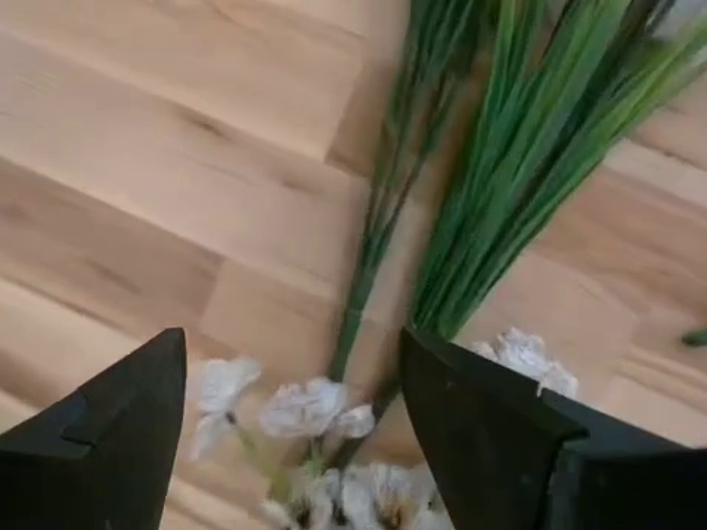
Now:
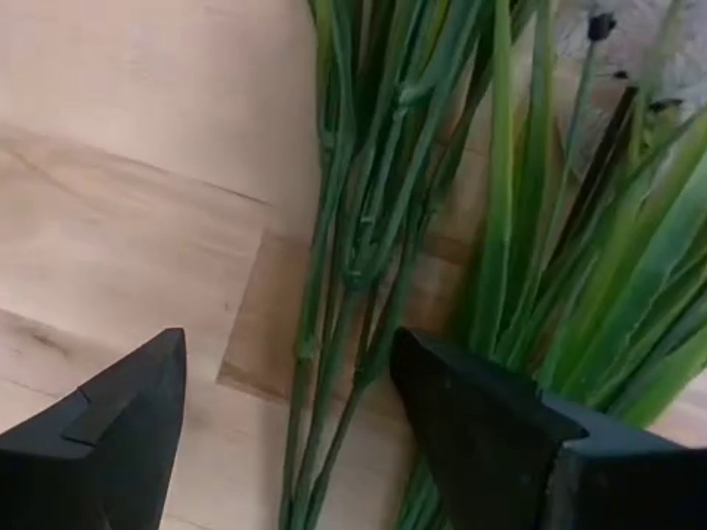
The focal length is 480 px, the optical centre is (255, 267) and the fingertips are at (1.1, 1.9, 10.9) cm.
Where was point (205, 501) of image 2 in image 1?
[306, 249]
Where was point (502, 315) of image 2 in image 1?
[500, 104]
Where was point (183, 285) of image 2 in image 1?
[306, 93]
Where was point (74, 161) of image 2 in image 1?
[245, 7]
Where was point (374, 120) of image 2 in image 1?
out of view
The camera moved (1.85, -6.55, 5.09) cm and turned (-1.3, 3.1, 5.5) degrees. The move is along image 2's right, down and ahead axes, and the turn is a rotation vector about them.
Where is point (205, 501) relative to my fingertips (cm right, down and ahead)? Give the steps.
Match in image 1: (306, 249)
Lens distortion: small
Without the rotation = (306, 249) rotated by (1.3, -3.1, -5.5) degrees = (277, 235)
Parallax in y = 235 - 501 = -266 px
Pixels from centre = 235 - 267 = -32 px
Depth = (focal length * move down - pixels from centre * move ahead) / parallax = (480 * (-6.55) - (-32) * 5.09) / (-266) = (-3144 - (-162.88)) / (-266) = -2981.12 / (-266) = 11.2 cm
Right of the camera = (x - centre x) * depth / focal length = (205 - 255) * 11.2 / 480 = -1.2 cm
Down from the camera = (y - centre y) * depth / focal length = (501 - 267) * 11.2 / 480 = 5.5 cm
Offset = (right, down, depth) - fingertips = (-1.2, 5.5, 11.2) - (1.1, 1.9, 10.9) = (-2.3, 3.6, 0.3) cm
If I closed now, would that point be between the fingertips? no
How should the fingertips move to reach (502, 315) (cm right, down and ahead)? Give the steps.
Match in image 1: (500, 104)
Lens distortion: small
Without the rotation = (500, 104) rotated by (1.3, -3.1, -5.5) degrees = (453, 75)
Parallax in y = 75 - 315 = -240 px
Pixels from centre = 75 - 267 = -192 px
Depth = (focal length * move down - pixels from centre * move ahead) / parallax = (480 * (-6.55) - (-192) * 5.09) / (-240) = (-3144 - (-977.28)) / (-240) = -2166.72 / (-240) = 9.0 cm
Right of the camera = (x - centre x) * depth / focal length = (502 - 255) * 9.0 / 480 = 4.6 cm
Down from the camera = (y - centre y) * depth / focal length = (315 - 267) * 9.0 / 480 = 0.9 cm
Offset = (right, down, depth) - fingertips = (4.6, 0.9, 9.0) - (1.1, 1.9, 10.9) = (3.5, -1.0, -1.9) cm
If I closed now, would that point be between the fingertips? maybe
